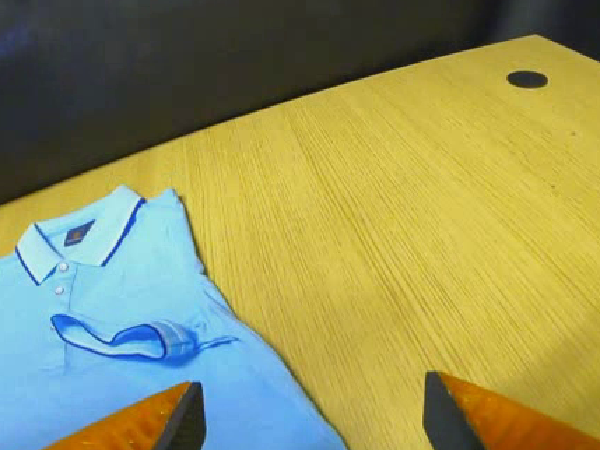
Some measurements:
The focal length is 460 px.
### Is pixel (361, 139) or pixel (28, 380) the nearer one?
Pixel (28, 380).

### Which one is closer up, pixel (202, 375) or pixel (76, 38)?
Pixel (202, 375).

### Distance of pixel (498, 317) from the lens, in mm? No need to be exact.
Around 277 mm.

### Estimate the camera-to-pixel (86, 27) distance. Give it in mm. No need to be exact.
Around 443 mm.

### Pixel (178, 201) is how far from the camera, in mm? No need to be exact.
Around 450 mm.

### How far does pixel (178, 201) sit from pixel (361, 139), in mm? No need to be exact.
Around 212 mm.

